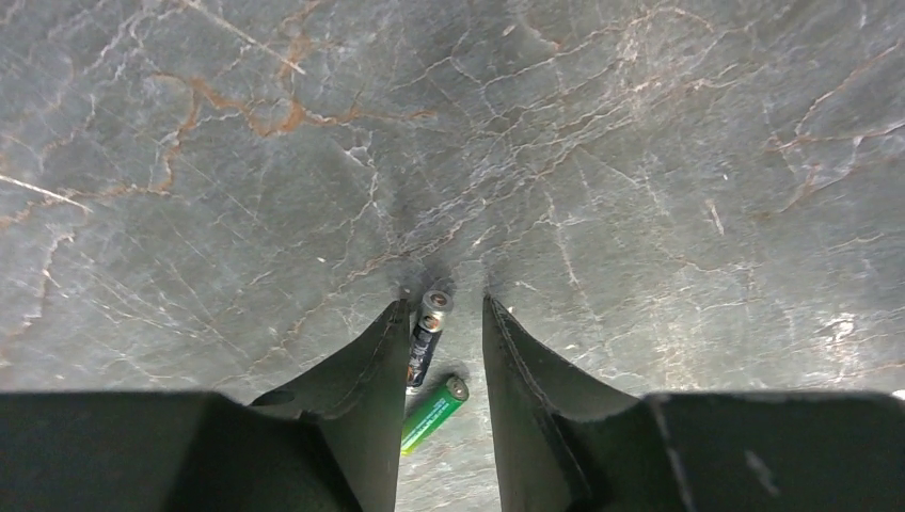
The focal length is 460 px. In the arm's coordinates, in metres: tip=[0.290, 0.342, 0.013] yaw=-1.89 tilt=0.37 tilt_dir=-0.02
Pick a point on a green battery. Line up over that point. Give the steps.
Green battery: pixel (432, 414)
Where the gripper would land: (447, 303)
Offset right in the picture ~ -0.005 m
Offset up in the picture ~ -0.045 m
Picture right, in the arm's axes = (cos(yaw), sin(yaw)) = (cos(-1.89), sin(-1.89)) = (-0.314, -0.949)
Picture up, in the arm's axes = (-sin(yaw), cos(yaw)) = (0.949, -0.314)
Move = offset right * picture right + offset up * picture up = -0.005 * (-0.314, -0.949) + (-0.045) * (0.949, -0.314) = (-0.041, 0.019) m
Goal = tip + move = (0.290, 0.342) + (-0.041, 0.019) = (0.249, 0.361) m
Distance to move = sqrt((-0.041)**2 + 0.019**2) = 0.045 m
Lined up to begin with (within 0.02 m)? 0.045 >= 0.02, so no
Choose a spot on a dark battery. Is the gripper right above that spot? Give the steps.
Dark battery: pixel (425, 344)
Where the gripper would land: (447, 303)
Offset right in the picture ~ -0.007 m
Offset up in the picture ~ -0.016 m
Picture right, in the arm's axes = (cos(yaw), sin(yaw)) = (cos(-1.89), sin(-1.89)) = (-0.314, -0.949)
Picture up, in the arm's axes = (-sin(yaw), cos(yaw)) = (0.949, -0.314)
Move = offset right * picture right + offset up * picture up = -0.007 * (-0.314, -0.949) + (-0.016) * (0.949, -0.314) = (-0.013, 0.012) m
Goal = tip + move = (0.290, 0.342) + (-0.013, 0.012) = (0.277, 0.354) m
Distance to move = sqrt((-0.013)**2 + 0.012**2) = 0.018 m
Lined up (within 0.02 m)? 0.018 < 0.02, so yes
